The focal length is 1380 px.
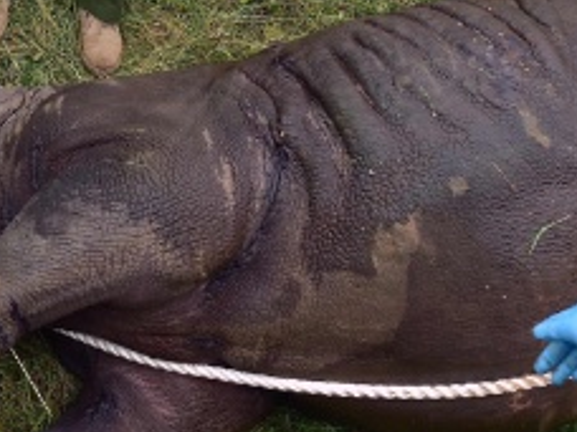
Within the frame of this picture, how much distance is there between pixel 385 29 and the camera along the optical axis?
362cm

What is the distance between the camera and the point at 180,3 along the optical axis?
4.97 meters

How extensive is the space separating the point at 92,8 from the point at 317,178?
5.40 feet

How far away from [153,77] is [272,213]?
1.82 ft

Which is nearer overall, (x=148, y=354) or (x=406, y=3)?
(x=148, y=354)

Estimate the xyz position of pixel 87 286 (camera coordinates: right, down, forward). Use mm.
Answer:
(-469, 165, 3201)

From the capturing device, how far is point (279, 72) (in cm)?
361

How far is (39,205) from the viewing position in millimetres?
3263

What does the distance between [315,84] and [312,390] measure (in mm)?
787

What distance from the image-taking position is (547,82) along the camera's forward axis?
3428 mm

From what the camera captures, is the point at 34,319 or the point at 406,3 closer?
the point at 34,319

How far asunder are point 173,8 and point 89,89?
4.70 ft

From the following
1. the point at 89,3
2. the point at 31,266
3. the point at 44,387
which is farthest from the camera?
the point at 89,3

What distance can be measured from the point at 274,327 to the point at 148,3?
1.95 meters

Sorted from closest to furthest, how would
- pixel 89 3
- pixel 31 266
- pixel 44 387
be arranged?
pixel 31 266
pixel 44 387
pixel 89 3

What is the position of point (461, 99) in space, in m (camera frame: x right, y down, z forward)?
(0.42, -0.28, 3.40)

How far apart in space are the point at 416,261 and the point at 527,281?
0.87ft

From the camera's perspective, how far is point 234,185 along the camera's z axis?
11.0 ft

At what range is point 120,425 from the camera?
344 centimetres

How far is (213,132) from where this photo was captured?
3.42 m

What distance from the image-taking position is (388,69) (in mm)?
3497

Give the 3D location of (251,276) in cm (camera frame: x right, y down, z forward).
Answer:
(-9, 15, 340)

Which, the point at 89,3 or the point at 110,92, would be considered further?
the point at 89,3
